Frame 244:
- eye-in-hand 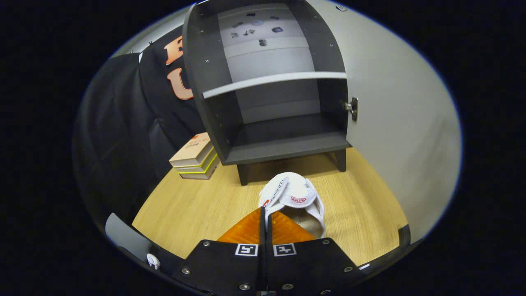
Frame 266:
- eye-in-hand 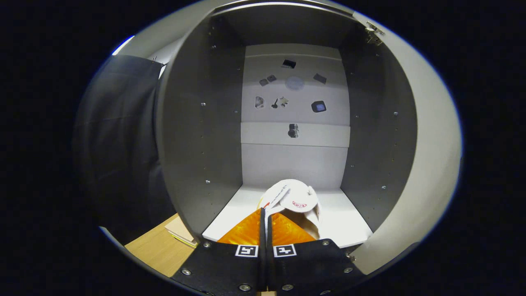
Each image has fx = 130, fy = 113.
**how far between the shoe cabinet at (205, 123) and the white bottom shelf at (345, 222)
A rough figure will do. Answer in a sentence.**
It comes to 369 mm.

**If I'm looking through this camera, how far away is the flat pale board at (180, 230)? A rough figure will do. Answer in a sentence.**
I'd estimate 354 mm.

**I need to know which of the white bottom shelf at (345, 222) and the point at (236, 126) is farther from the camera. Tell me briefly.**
The point at (236, 126), I'd say.

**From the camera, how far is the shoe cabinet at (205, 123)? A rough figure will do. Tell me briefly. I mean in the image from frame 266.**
220 mm.

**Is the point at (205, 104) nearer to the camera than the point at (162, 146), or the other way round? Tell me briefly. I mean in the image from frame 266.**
The point at (162, 146).

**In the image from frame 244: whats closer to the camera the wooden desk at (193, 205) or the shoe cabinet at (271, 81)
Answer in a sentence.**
It's the shoe cabinet.

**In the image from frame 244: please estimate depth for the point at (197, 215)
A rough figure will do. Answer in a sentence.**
The camera is 327 mm from the point at (197, 215).

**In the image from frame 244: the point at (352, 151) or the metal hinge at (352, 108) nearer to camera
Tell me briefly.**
Should be the metal hinge at (352, 108).

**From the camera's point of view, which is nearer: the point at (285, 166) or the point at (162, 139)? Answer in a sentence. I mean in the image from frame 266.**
The point at (162, 139) is in front.

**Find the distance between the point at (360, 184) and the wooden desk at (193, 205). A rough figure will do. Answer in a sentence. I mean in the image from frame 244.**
It's about 518 mm.

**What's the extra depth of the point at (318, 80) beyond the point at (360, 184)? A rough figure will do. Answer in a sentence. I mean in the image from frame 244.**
The point at (318, 80) is farther by 111 mm.

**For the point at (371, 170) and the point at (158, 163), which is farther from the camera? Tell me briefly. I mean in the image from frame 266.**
The point at (158, 163), by depth.

